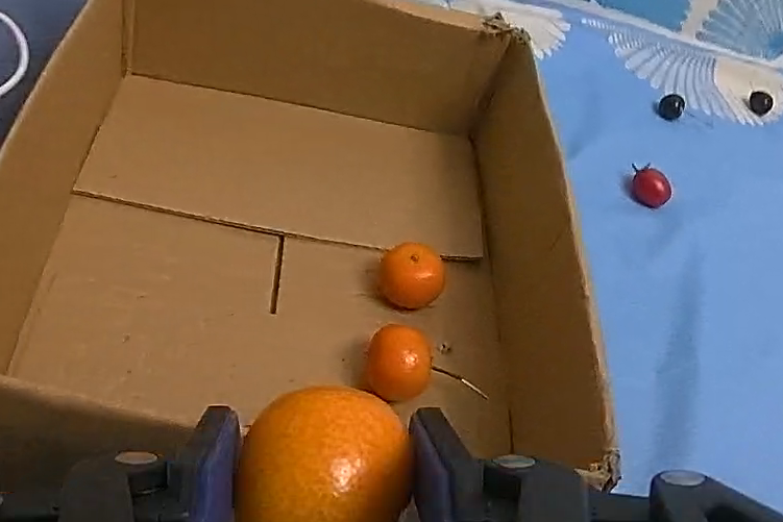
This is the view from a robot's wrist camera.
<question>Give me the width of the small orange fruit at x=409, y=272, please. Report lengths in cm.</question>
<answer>3.8 cm.</answer>
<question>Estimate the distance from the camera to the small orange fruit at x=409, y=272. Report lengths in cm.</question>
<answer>44.3 cm.</answer>
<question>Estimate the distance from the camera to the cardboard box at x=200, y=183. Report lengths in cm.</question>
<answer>49.9 cm.</answer>
